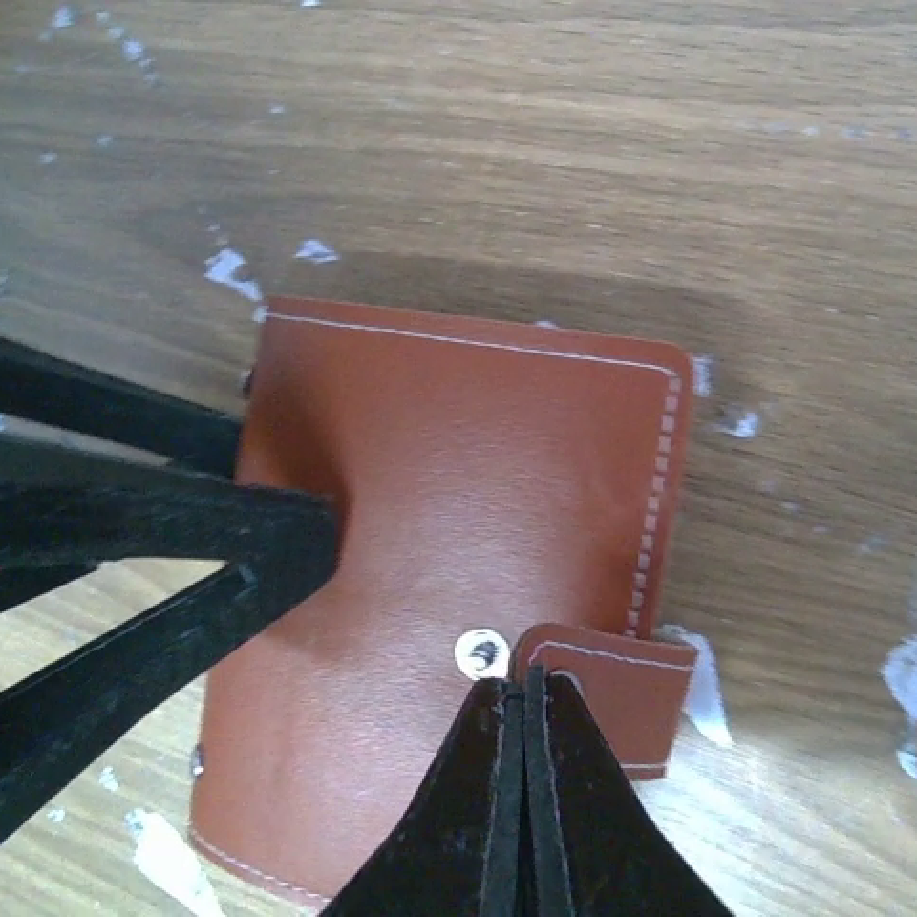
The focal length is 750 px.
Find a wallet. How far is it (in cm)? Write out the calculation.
Location: (493, 463)
Endpoints: (308, 599), (694, 650)
Size in the image = √((694 - 308)² + (650 - 599)²) = 389 px
Real size ≈ 6.3 cm
Depth = focal length · real size / size in the image = 750 · 6.3 / 389 = 12.1 cm
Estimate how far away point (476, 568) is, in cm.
11.6
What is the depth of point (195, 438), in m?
0.135
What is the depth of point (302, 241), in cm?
14.4
